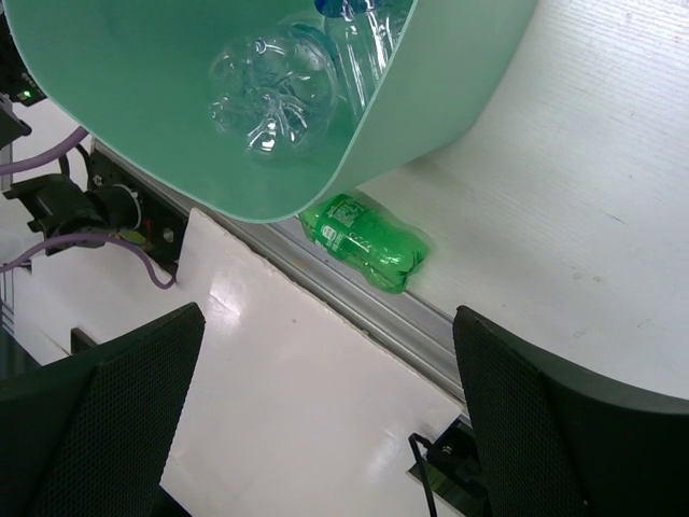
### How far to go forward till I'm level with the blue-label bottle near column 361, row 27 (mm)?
209 mm ahead.

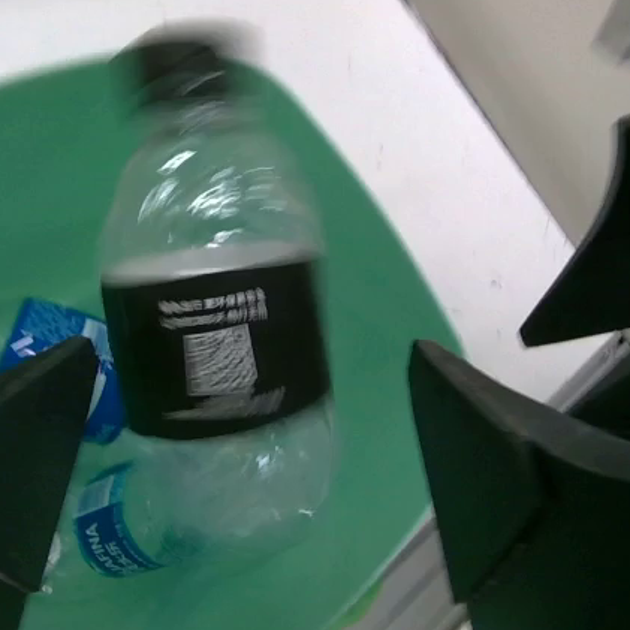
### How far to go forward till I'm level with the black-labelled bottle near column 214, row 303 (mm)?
6 mm ahead.

